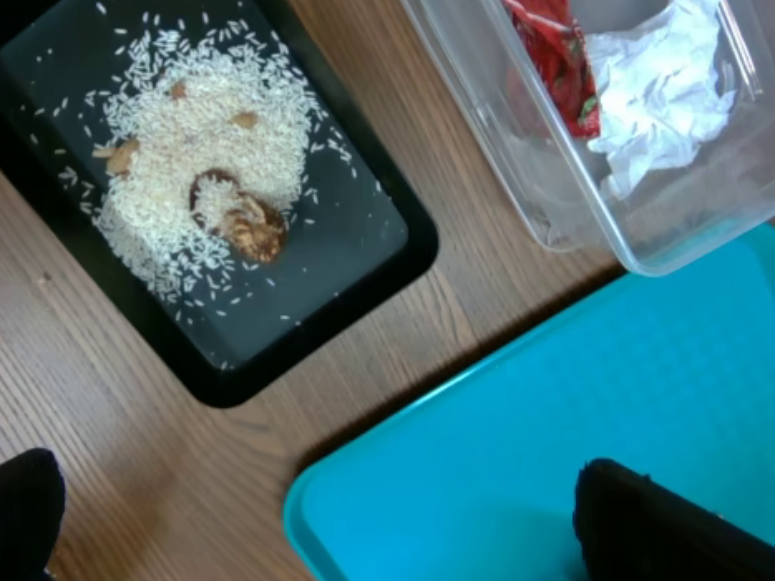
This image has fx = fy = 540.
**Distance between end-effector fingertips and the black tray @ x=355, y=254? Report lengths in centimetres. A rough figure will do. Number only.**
28

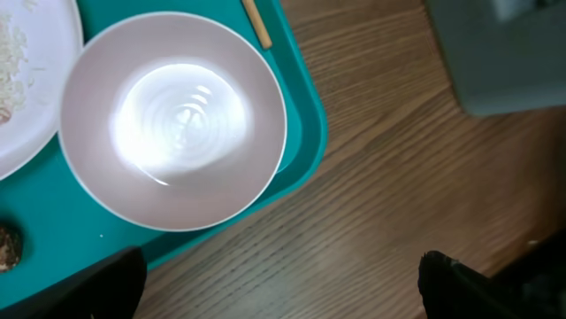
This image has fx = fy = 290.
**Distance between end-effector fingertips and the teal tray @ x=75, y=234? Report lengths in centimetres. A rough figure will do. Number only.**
17

